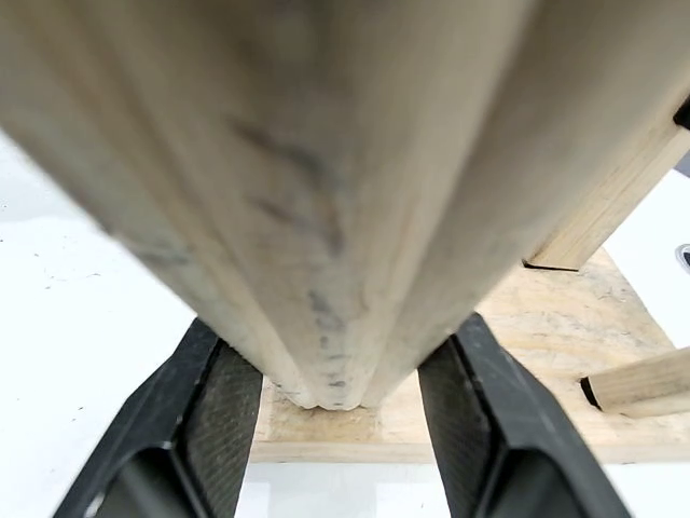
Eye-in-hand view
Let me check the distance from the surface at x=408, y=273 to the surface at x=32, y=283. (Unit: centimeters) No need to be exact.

About 24 cm apart.

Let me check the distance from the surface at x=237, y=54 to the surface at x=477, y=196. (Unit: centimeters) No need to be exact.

About 3 cm apart.

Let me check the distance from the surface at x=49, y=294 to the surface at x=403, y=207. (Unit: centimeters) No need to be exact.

About 23 cm apart.

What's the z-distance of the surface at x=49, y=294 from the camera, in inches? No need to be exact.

The surface at x=49, y=294 sits about 7 in away.

